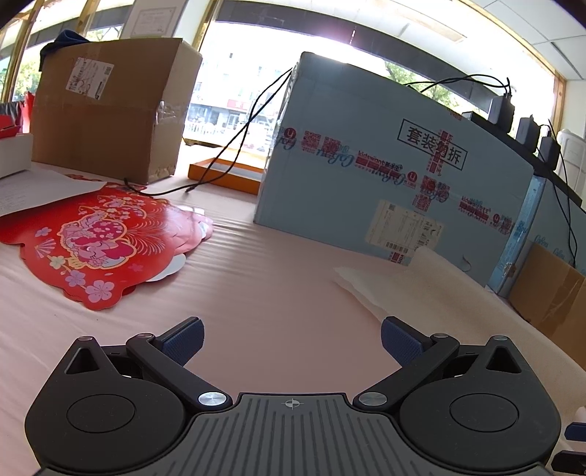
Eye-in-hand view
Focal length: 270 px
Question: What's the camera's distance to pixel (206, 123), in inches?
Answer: 116.1 in.

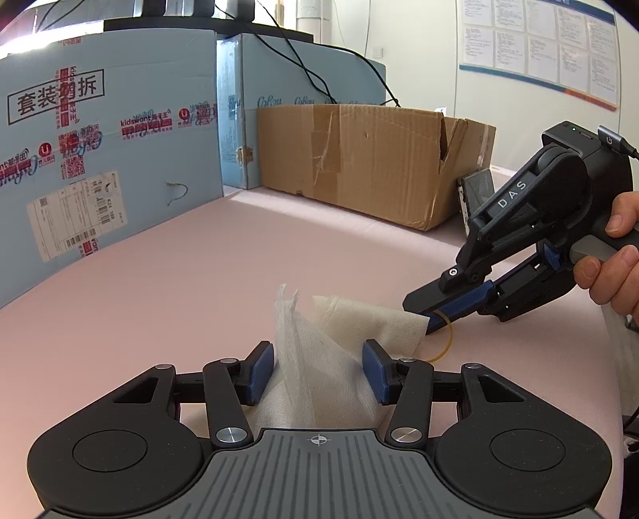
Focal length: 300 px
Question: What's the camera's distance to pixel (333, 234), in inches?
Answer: 13.1 in.

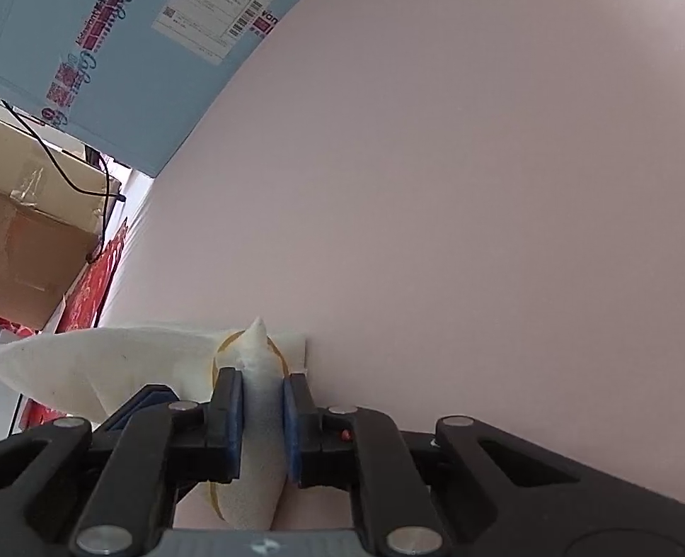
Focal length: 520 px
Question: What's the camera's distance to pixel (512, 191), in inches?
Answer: 5.6 in.

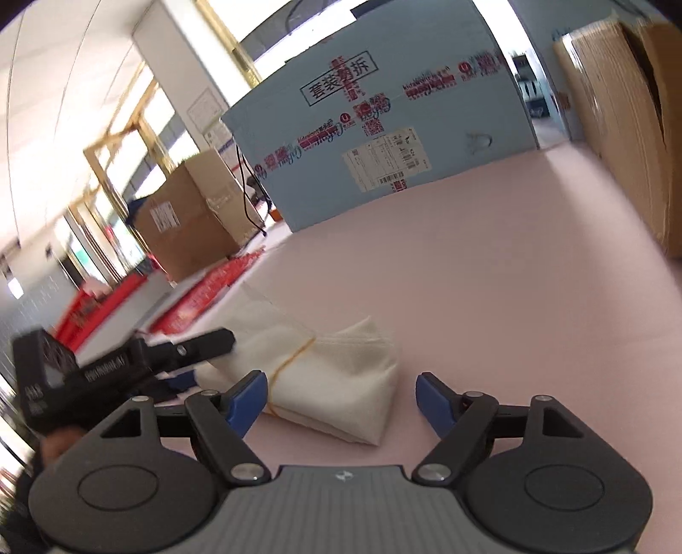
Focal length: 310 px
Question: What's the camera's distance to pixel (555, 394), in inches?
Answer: 4.6 in.

